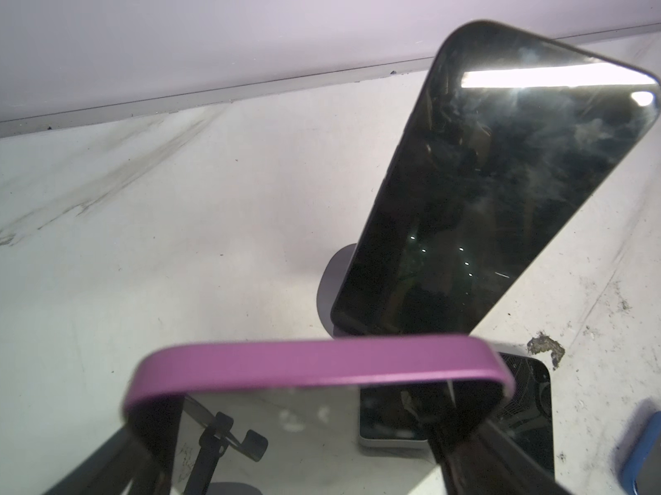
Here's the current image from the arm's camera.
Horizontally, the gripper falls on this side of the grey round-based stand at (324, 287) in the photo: left
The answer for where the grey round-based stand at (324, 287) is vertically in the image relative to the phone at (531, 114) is down.
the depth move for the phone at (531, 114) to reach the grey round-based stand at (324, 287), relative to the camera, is farther
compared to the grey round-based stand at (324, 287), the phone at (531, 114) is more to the right in this shot.
